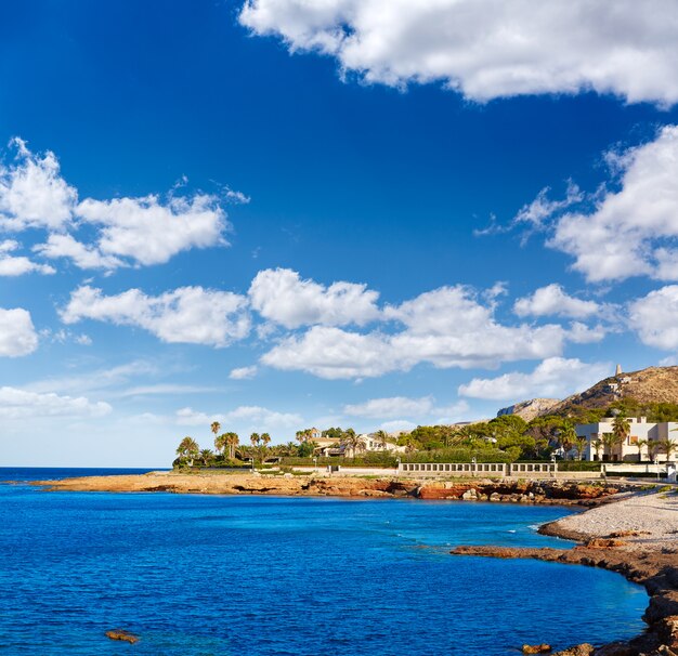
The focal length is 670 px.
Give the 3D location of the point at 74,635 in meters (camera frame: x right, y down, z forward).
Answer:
(-11.71, 13.63, 29.84)

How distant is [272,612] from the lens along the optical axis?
3462 centimetres

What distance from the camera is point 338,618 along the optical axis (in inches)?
1314

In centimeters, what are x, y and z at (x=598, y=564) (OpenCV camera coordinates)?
(1735, 1582, 4512)

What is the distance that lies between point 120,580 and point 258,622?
14664 mm

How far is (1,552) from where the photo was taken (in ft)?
186

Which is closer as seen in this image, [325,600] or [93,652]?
[93,652]

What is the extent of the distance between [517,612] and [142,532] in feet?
155

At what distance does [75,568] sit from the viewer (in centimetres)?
4784

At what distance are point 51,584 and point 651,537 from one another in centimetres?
4305

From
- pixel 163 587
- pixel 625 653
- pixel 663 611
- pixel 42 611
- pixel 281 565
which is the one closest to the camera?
pixel 625 653

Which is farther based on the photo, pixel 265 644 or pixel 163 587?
pixel 163 587

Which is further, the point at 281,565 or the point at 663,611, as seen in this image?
the point at 281,565

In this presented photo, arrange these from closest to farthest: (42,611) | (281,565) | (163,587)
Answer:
1. (42,611)
2. (163,587)
3. (281,565)

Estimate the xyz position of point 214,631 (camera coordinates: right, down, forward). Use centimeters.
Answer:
(-566, 1387, 3081)

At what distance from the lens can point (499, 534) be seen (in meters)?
63.8

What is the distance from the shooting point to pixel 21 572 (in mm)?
46531

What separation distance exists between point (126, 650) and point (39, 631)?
18.8 ft

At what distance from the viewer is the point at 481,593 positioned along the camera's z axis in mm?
38375

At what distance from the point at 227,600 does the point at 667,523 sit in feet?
130

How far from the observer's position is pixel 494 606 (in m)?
35.2

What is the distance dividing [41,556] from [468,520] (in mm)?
46456

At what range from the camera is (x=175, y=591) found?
130 feet
